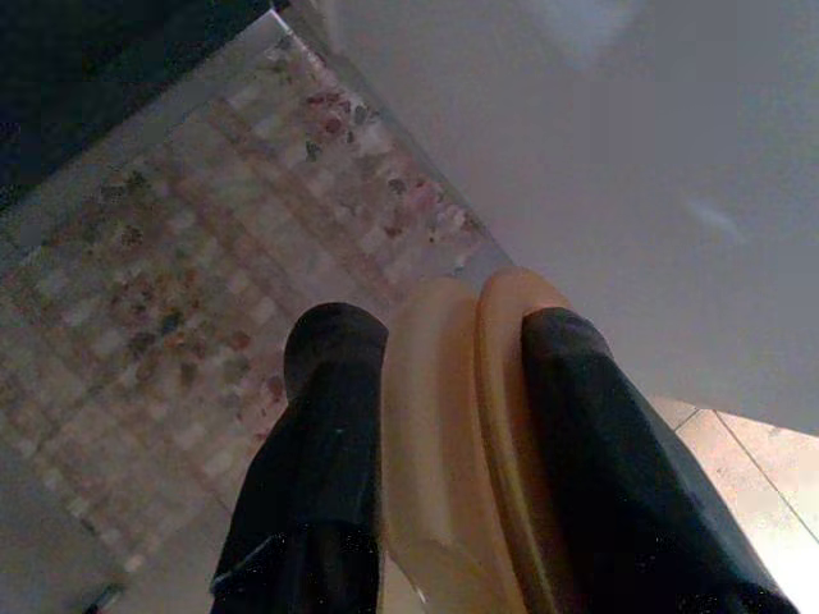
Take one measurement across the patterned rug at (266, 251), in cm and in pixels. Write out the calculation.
Real size: about 64.7 cm
Opposite edges: (35, 468), (391, 135)
Size in the image = sqrt((391 - 35)^2 + (468 - 135)^2) = 487 px
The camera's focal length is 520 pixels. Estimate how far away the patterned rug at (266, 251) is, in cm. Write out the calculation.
Depth = focal length * real size / size in the image = 520 * 64.7 / 487 = 69.1 cm
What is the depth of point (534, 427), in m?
0.067
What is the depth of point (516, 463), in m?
0.061
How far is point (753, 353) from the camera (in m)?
0.336
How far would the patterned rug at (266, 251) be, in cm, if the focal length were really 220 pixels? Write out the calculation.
Depth = focal length * real size / size in the image = 220 * 64.7 / 487 = 29.2 cm
